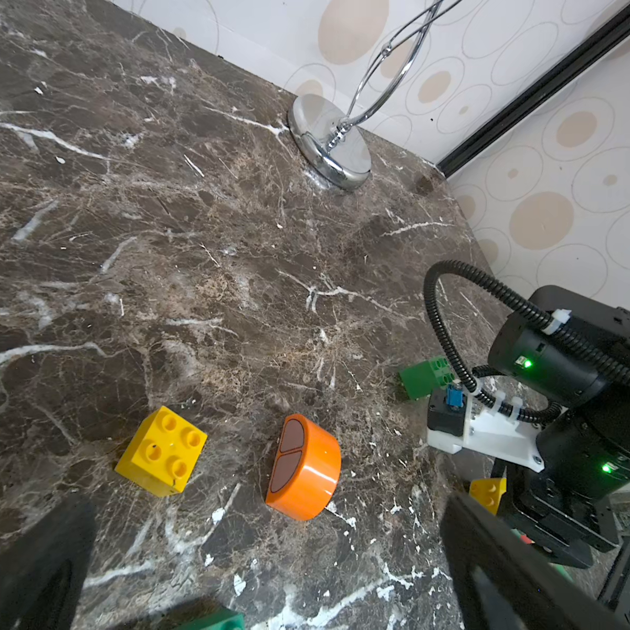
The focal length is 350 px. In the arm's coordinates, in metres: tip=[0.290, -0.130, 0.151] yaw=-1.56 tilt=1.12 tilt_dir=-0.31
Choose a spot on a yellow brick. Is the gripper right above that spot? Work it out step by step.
Yellow brick: at (160, 450)
Spot straight below the gripper: (128, 532)
Offset right in the picture ≈ -0.001 m
Offset up in the picture ≈ 0.033 m
Picture right, in the arm's axes = (cos(yaw), sin(yaw)) = (cos(-1.56), sin(-1.56)) = (0.011, -1.000)
Picture up, in the arm's axes = (-sin(yaw), cos(yaw)) = (1.000, 0.011)
Move = offset right · picture right + offset up · picture up = -0.001 · (0.011, -1.000) + 0.033 · (1.000, 0.011) = (0.033, 0.001) m
New position = tip + move = (0.290, -0.130) + (0.033, 0.001) = (0.323, -0.129) m
Length of the move = √(0.033² + 0.001²) = 0.033 m
Lined up (within 0.02 m)? 0.033 ≥ 0.02, so no
